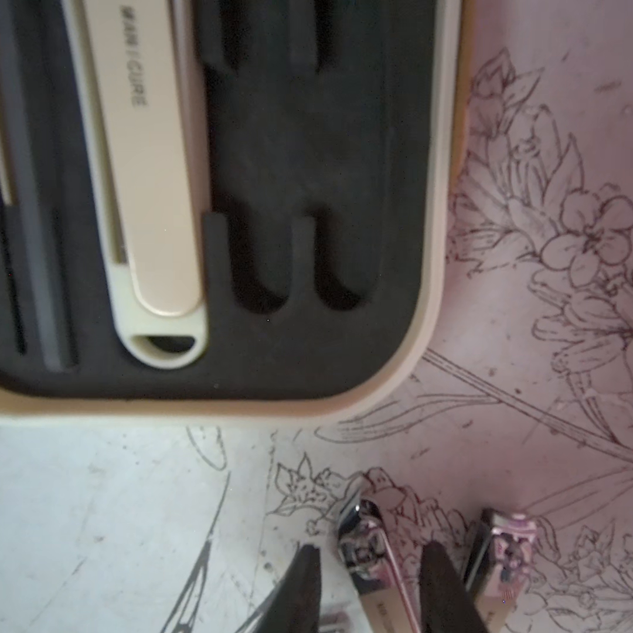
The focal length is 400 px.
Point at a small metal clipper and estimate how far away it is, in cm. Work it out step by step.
Position in the image: (499, 567)
Edge pixels: (466, 564), (528, 581)
Span in the image = sqrt((528 - 466)**2 + (581 - 564)**2) = 64 px
Real span ~ 1.7 cm
Distance from the camera = focal length * real span / span in the image = 400 * 1.7 / 64 = 10.6 cm
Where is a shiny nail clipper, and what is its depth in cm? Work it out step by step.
Position in the image: (366, 550)
Edge pixels: (359, 595), (402, 578)
Span in the image = sqrt((402 - 359)**2 + (595 - 578)**2) = 46 px
Real span ~ 1.2 cm
Distance from the camera = focal length * real span / span in the image = 400 * 1.2 / 46 = 10.4 cm
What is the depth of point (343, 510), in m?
0.10
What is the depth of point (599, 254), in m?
0.10
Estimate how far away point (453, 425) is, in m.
0.10
